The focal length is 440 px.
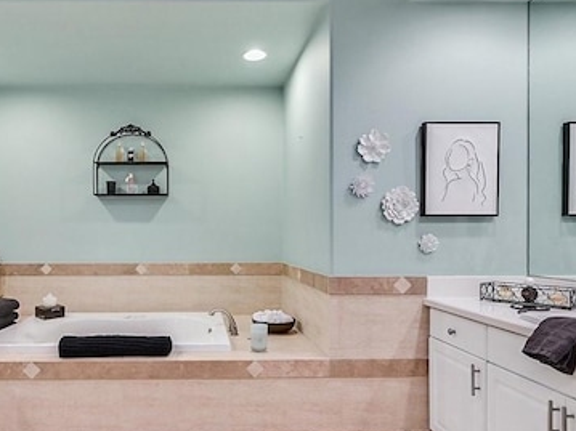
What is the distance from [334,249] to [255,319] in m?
0.81

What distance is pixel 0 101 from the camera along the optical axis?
10.9ft

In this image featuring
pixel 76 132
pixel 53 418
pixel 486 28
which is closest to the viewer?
pixel 53 418

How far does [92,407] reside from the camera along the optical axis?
224 cm

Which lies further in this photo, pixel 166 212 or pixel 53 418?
pixel 166 212

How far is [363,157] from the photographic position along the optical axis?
8.65 feet

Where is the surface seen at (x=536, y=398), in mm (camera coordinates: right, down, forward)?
(919, 706, 1866)

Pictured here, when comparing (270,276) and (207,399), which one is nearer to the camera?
(207,399)

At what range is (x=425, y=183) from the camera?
268 cm

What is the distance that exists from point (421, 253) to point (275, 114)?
1.75 meters

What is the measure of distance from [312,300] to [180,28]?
187 cm

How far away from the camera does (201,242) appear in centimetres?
360

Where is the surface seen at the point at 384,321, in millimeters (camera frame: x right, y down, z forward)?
(517, 609, 2632)

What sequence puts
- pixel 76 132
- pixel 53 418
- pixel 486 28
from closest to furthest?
1. pixel 53 418
2. pixel 486 28
3. pixel 76 132

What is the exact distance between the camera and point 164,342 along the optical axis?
2.39 meters

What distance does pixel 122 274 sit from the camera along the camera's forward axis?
3.43 meters

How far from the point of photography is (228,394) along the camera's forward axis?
2.41 m

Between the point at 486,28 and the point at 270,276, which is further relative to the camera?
the point at 270,276

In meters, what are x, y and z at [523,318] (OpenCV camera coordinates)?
(0.97, 0.45, 2.10)

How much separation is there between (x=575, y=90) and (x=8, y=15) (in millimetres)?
3102

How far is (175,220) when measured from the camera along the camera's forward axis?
3.56 m

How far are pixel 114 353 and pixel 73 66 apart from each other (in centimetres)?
210

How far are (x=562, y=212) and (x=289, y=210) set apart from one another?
1.64 meters
